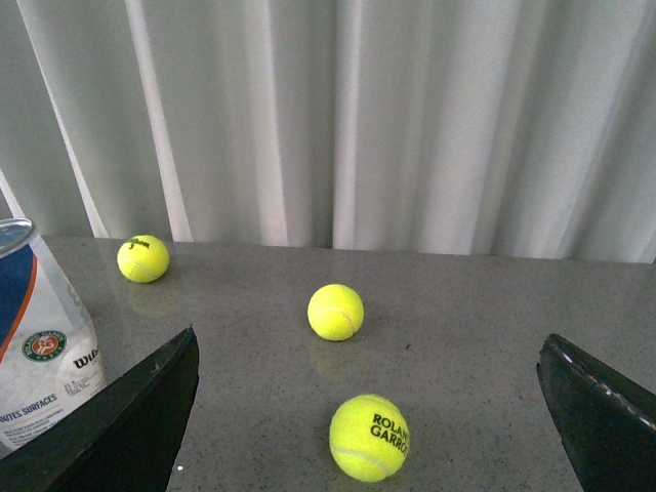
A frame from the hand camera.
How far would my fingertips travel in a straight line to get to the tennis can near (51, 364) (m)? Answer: I'd put it at 0.268m.
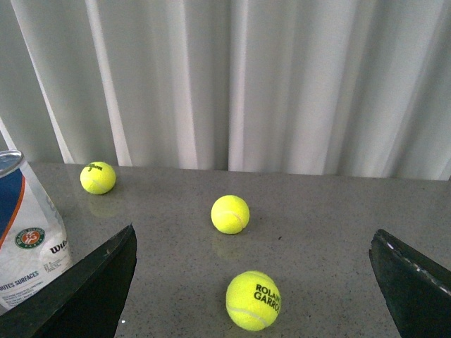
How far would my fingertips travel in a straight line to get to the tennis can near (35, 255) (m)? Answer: I'd put it at 0.271m.
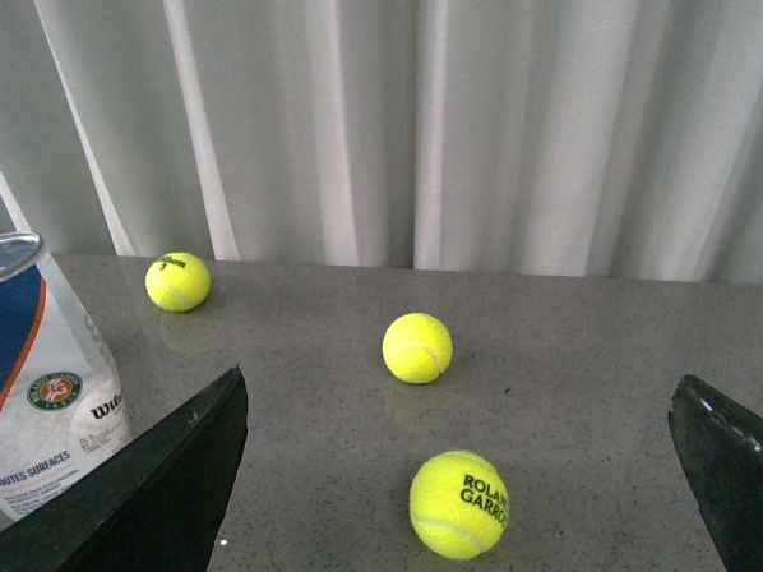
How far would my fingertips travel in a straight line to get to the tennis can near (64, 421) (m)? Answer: I'd put it at 0.273m.
